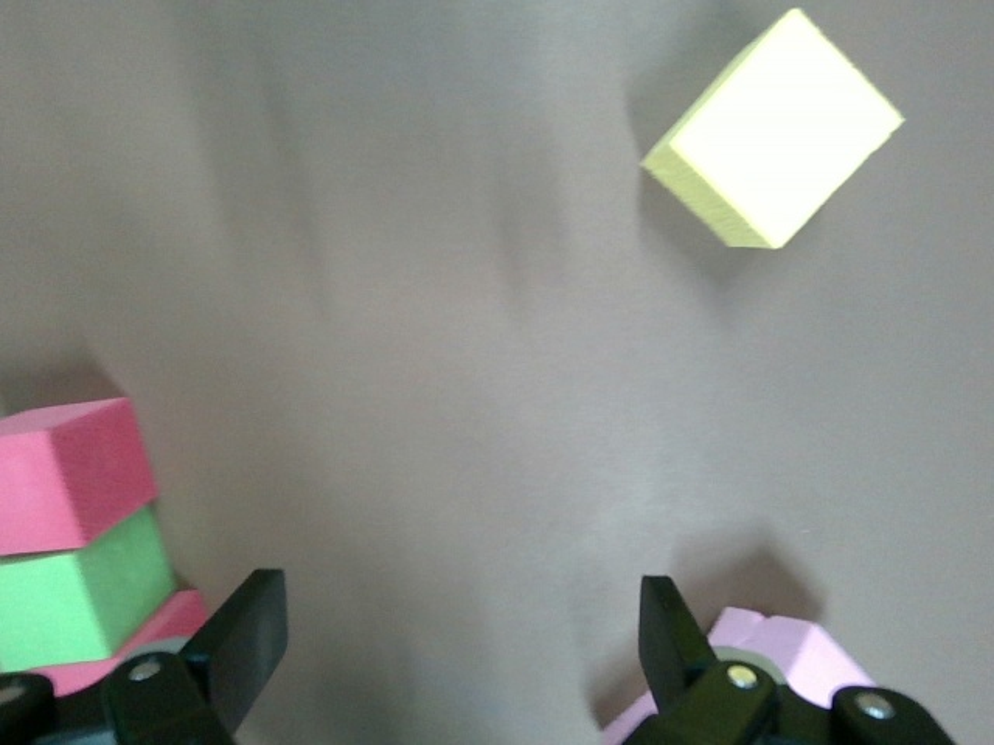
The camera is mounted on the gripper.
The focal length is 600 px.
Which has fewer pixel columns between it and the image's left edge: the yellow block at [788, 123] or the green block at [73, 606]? The green block
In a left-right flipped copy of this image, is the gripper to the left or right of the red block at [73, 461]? Left
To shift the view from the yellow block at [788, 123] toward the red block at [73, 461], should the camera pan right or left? Left
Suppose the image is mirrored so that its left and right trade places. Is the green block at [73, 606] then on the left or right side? Right
